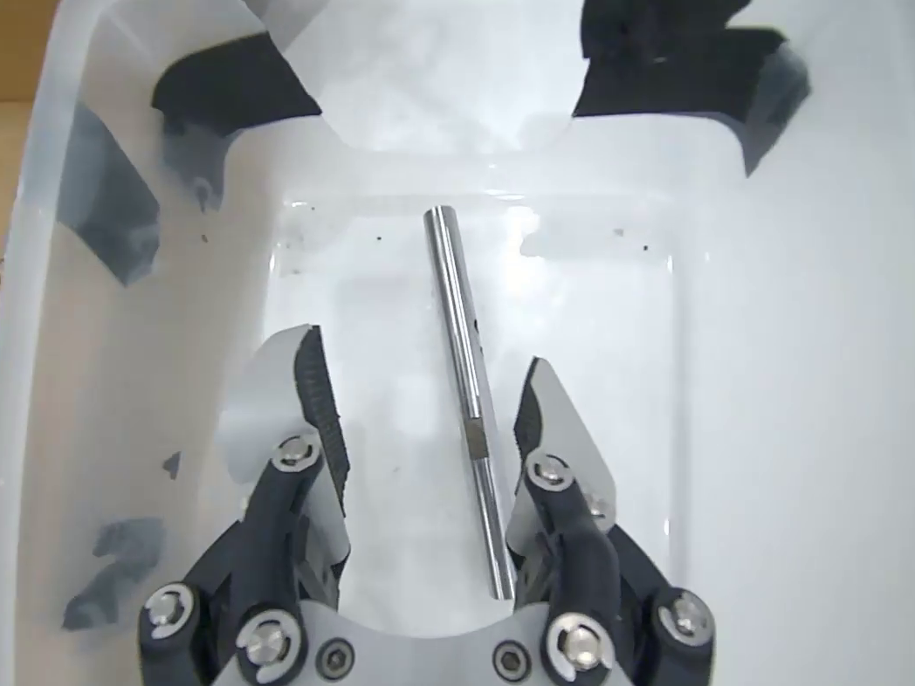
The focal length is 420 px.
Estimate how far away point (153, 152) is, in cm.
12.3
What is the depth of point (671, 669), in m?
0.062
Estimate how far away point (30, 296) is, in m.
0.091
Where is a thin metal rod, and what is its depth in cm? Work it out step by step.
Pixel: (478, 419)
Edges: (438, 206), (510, 599)
Span in pixels = √((510 - 438)² + (599 - 206)²) = 400 px
True span ≈ 16.0 cm
Depth = focal length × true span / span in pixels = 420 × 16.0 / 400 = 16.8 cm
